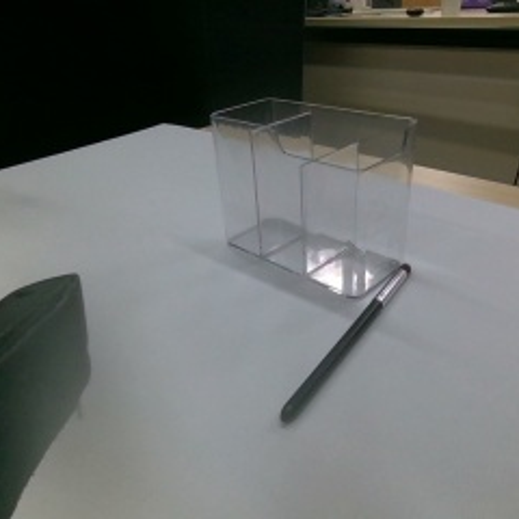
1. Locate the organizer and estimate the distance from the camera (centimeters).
(314, 195), 27.8 cm
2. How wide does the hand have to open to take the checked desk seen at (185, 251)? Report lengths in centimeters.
Checked desk not found.
